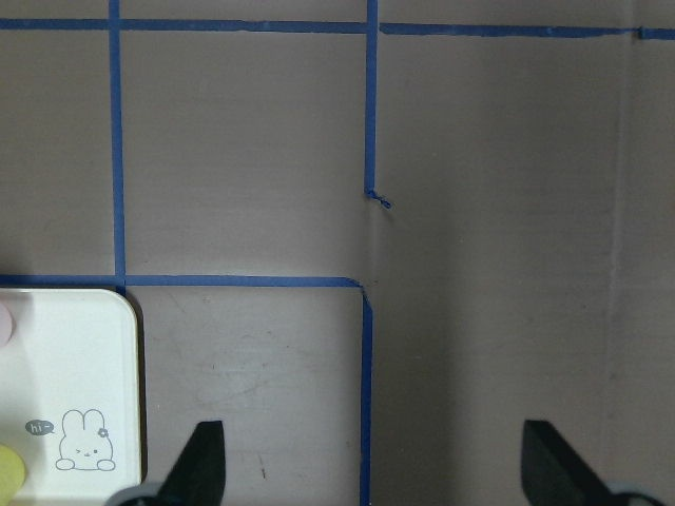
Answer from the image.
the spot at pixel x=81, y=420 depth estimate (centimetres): 48
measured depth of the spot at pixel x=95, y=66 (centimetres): 46
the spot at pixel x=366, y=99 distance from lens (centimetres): 46
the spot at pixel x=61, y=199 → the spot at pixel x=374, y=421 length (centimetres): 37
